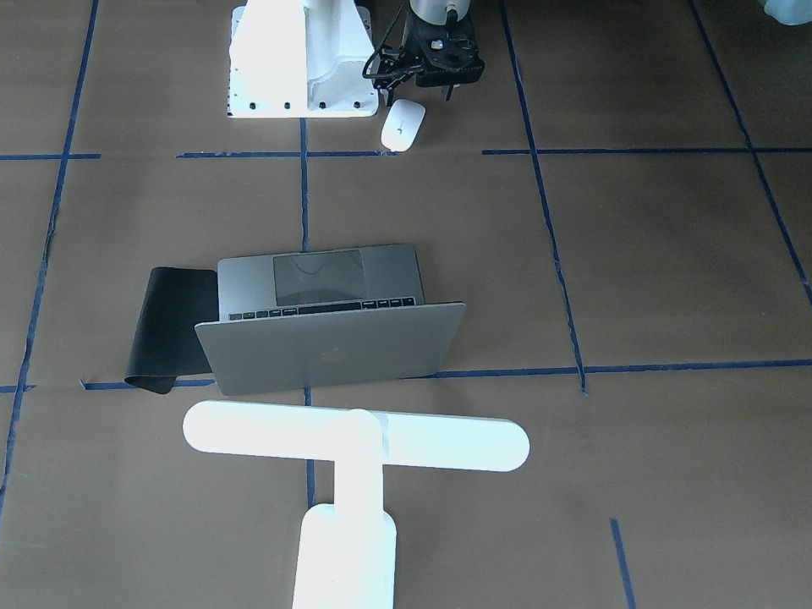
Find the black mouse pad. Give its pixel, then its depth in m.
(167, 346), 0.838 m
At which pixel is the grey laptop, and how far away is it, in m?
(284, 323), 0.650 m
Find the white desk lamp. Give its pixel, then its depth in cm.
(346, 555), 42.3 cm
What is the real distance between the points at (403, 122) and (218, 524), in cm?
70.0
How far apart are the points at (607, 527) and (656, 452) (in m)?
0.133
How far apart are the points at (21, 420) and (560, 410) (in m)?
0.751
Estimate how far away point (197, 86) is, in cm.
105.3
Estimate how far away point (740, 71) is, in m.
1.126
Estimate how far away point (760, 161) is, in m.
1.032
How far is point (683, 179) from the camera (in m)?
1.016
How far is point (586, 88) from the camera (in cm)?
108.2
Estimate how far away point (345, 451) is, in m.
0.462
